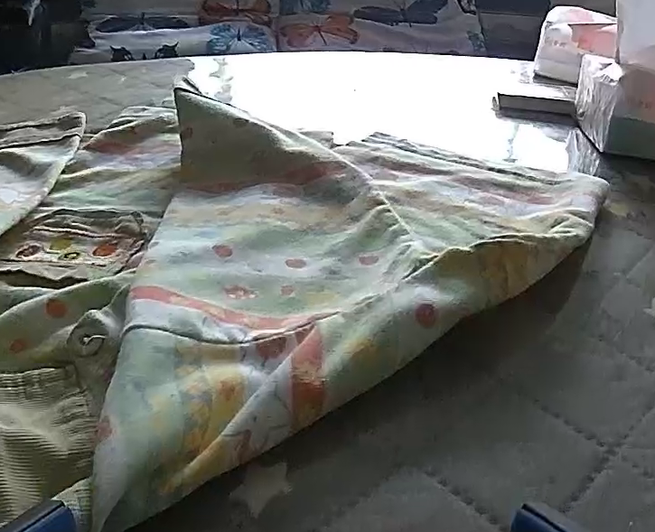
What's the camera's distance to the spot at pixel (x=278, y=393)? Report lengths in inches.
roughly 8.5 in
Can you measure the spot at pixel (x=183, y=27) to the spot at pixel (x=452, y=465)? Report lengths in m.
roughly 1.785 m
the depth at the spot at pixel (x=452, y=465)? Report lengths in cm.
roughly 21.3 cm
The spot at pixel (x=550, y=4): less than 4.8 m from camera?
yes
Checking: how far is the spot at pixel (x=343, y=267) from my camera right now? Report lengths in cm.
roughly 30.2 cm
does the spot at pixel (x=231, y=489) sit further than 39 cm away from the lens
no
